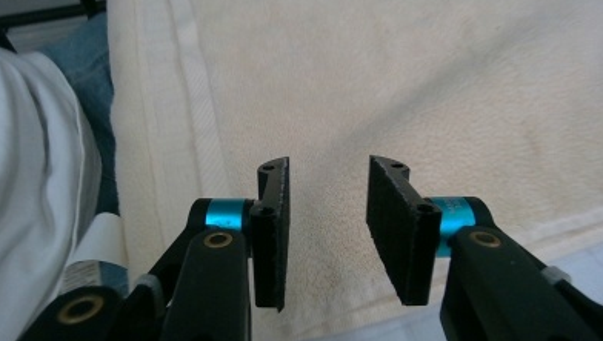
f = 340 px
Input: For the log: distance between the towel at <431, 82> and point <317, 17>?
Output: About 9.5 cm.
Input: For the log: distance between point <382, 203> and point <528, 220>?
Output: About 11.2 cm.
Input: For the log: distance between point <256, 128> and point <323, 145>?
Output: About 4.0 cm.
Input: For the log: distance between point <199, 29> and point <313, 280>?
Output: About 18.8 cm.
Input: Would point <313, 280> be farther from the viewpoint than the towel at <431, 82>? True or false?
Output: False.
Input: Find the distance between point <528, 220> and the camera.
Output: About 16.3 cm.
